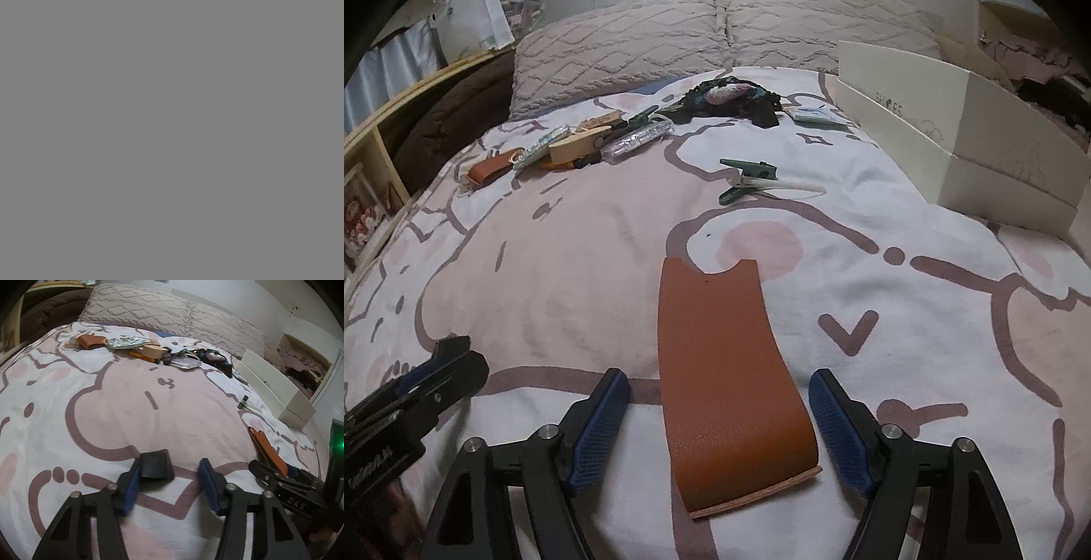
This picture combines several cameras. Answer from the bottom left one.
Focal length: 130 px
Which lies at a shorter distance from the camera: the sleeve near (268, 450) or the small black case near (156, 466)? the small black case
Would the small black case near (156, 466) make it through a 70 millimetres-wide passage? yes
